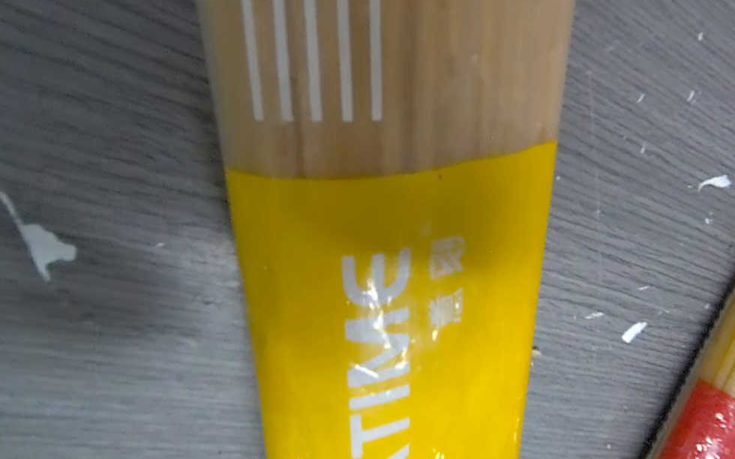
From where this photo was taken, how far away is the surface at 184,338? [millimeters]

~132 millimeters

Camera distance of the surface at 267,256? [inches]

~4.0 inches

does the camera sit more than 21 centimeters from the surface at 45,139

no

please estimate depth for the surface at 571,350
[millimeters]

~177 millimeters

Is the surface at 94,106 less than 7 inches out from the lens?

yes

